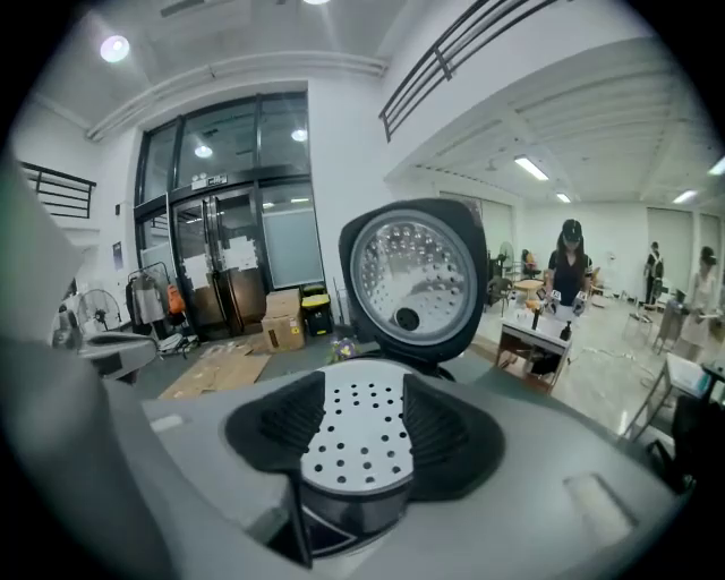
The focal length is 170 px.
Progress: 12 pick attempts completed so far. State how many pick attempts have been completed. 12 pick attempts have been completed.
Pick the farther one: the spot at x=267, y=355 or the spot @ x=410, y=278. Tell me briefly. The spot at x=267, y=355 is more distant.
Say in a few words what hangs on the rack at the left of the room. Some clothes
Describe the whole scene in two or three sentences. A wide, rounded view shows a bright indoor room with white walls, tall glass doors and ceiling lights. In the foreground is a grey surface with a black part and a perforated piece, and behind it stands a round, shiny disc in a dark frame. Cardboard boxes sit near the doors, and a person in a dark cap stands at a small table on the right.
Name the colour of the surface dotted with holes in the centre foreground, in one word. White
